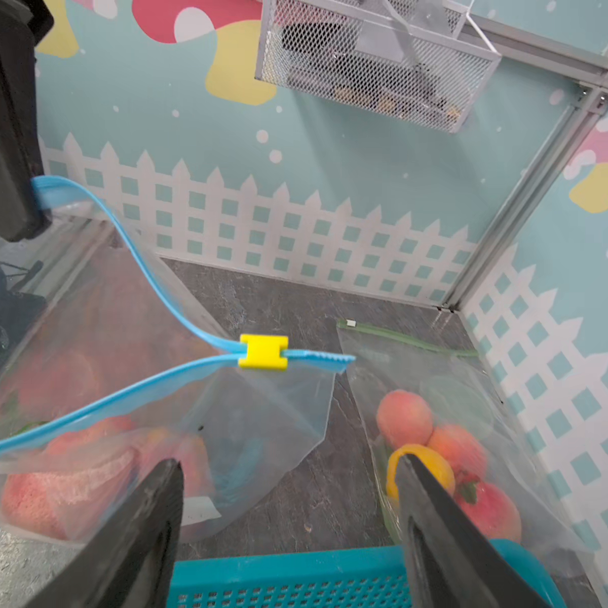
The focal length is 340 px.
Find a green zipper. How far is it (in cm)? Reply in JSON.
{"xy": [372, 330], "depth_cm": 58.9}
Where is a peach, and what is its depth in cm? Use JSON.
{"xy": [403, 416], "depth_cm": 43.4}
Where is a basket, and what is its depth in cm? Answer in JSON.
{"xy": [389, 58], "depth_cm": 35.9}
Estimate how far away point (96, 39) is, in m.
0.48
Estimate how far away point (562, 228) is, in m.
0.55
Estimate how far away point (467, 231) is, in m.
0.66
